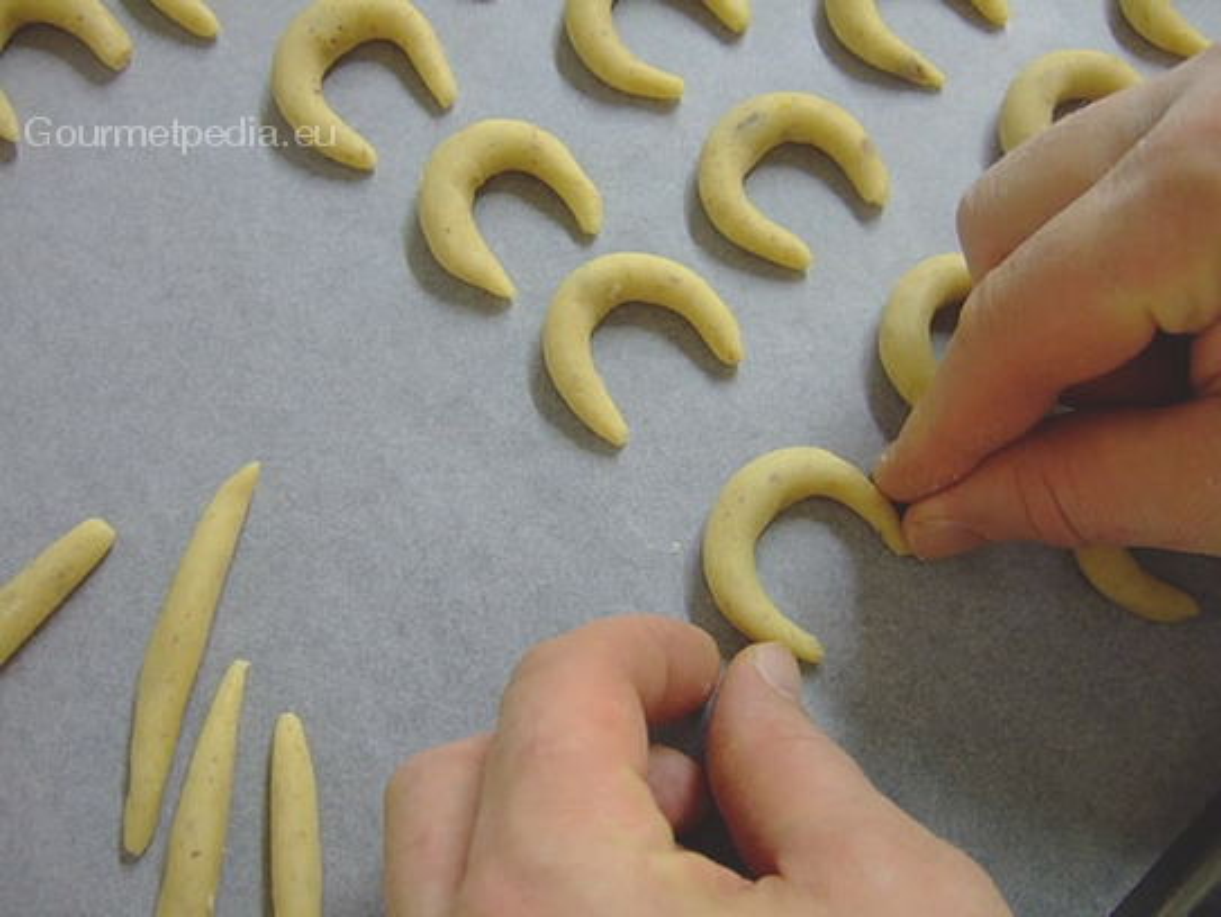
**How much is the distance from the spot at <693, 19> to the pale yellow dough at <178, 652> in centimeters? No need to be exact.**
23 centimeters

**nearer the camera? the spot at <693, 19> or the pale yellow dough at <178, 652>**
The pale yellow dough at <178, 652>, by the look of it.

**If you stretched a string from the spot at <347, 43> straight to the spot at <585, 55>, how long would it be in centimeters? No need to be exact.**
~6 centimeters

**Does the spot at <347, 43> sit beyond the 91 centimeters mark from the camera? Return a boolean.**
False

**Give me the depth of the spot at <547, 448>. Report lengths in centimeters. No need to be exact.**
About 43 centimeters from the camera.

